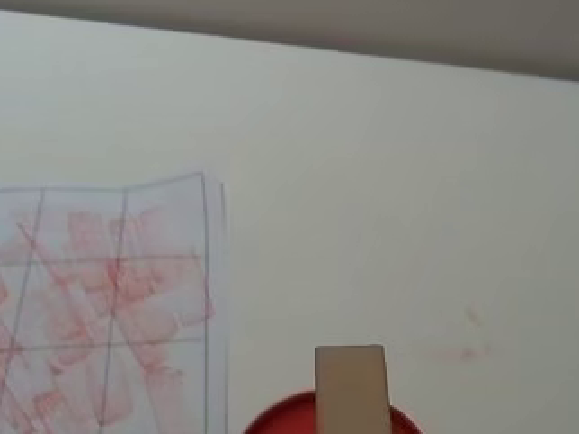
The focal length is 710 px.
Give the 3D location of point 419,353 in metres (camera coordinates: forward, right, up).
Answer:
(0.251, 0.047, -0.049)

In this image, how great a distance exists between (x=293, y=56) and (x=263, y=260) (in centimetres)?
13.3

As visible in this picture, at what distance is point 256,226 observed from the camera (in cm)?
29.1

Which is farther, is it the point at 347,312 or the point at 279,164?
the point at 279,164

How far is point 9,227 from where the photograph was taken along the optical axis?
0.939 feet

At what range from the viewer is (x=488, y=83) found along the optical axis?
1.170 ft

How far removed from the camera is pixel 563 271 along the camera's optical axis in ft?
0.92

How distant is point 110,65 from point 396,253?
0.570ft

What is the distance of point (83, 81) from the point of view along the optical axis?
1.151 feet

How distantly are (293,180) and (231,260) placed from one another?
5.0cm

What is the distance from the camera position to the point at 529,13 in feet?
1.15

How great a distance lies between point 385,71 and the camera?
36.2 cm

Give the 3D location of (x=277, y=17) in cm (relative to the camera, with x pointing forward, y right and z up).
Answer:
(37.8, -0.5, 10.2)

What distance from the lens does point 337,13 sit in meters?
0.37

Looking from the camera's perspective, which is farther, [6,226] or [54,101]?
[54,101]

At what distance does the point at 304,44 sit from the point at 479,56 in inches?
3.60

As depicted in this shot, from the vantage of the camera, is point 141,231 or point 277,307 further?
point 141,231

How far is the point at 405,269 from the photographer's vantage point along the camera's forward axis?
0.28 meters

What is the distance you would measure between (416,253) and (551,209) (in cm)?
6.7

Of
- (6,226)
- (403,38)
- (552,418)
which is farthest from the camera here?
(403,38)

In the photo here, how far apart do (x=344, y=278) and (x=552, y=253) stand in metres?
0.09

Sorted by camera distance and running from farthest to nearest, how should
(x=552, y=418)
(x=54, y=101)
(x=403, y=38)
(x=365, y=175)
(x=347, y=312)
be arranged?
(x=403, y=38) > (x=54, y=101) > (x=365, y=175) > (x=347, y=312) > (x=552, y=418)

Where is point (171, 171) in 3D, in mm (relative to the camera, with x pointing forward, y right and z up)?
(310, -50, 19)
